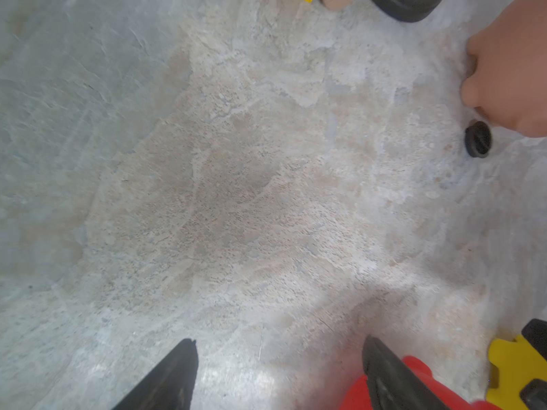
Operator: Does the peach-pink piggy bank lie left or right of the jaws? Reply in plain English.
Robot: Right, no doubt.
Operator: how far till the fingertips are even with the peach-pink piggy bank
Use cm. Reply in plain English.
Robot: About 13.4 centimetres along the axis.
